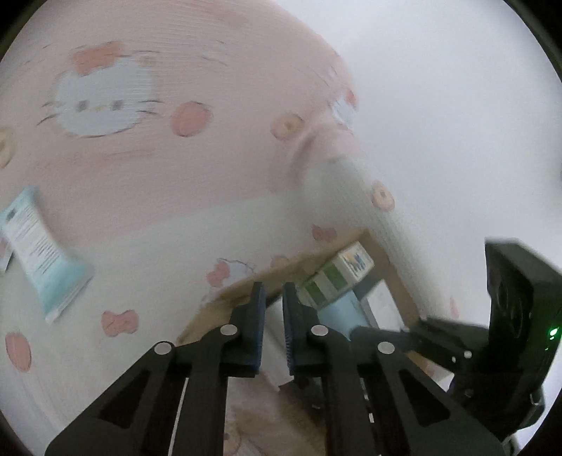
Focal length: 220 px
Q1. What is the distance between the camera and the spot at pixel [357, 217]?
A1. ~0.384 m.

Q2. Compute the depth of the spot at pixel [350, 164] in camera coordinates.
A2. ~0.383 m.

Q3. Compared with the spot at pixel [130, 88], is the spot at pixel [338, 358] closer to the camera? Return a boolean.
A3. True

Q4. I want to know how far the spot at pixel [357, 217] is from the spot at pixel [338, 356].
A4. ~0.352 m.

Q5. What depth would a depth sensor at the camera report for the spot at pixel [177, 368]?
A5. ~0.063 m.

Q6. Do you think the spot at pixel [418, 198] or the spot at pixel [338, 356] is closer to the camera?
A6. The spot at pixel [338, 356].

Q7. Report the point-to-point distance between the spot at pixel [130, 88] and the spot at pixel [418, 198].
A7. ~0.567 m.

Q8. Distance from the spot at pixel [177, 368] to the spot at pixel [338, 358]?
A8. ~0.059 m.

